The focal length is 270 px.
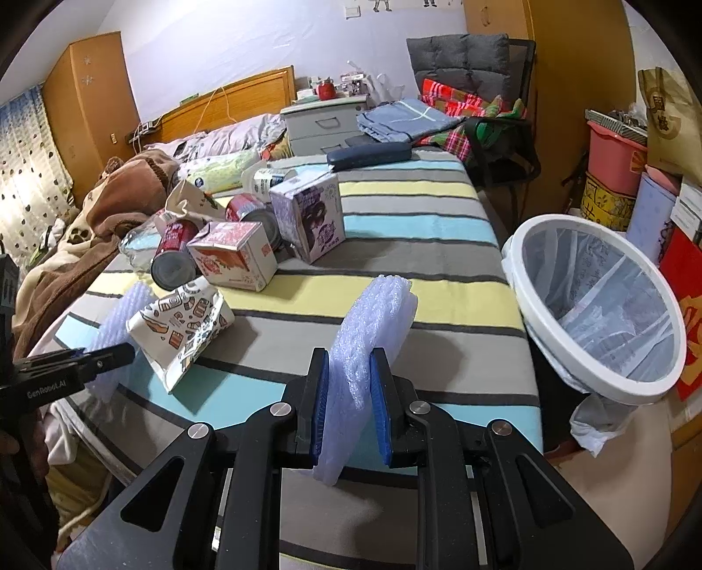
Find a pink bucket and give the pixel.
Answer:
(614,154)

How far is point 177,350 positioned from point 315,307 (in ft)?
0.385

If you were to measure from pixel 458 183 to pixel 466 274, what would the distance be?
19.6 centimetres

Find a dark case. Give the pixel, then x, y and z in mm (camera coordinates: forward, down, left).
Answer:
(368,156), at (412, -226, -41)

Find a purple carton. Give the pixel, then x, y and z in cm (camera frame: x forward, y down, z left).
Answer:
(311, 219), at (22.3, -6.0, 2.8)

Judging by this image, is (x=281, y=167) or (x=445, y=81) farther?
(x=445, y=81)

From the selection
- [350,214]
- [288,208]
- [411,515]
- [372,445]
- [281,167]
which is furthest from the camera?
[281,167]

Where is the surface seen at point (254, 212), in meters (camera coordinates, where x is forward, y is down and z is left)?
(0.237, -0.074, 0.084)

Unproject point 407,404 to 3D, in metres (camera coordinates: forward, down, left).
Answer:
(0.079, 0.036, -0.020)

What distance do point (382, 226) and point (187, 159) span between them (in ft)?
5.002

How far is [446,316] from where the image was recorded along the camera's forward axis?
18.0 cm

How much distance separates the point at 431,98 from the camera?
28.57 inches

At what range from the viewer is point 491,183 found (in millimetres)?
620

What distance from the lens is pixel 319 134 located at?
109.5 centimetres

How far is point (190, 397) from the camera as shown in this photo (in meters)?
0.159

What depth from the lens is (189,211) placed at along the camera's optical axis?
270 millimetres

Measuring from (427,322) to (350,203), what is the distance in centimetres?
20.3

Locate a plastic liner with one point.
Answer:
(601, 316)

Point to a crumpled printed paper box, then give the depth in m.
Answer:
(184, 325), 0.184 m

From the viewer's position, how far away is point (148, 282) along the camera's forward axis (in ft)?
0.909

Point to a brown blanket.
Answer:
(109, 206)

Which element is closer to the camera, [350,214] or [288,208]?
[288,208]

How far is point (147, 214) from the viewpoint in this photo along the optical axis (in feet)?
2.101
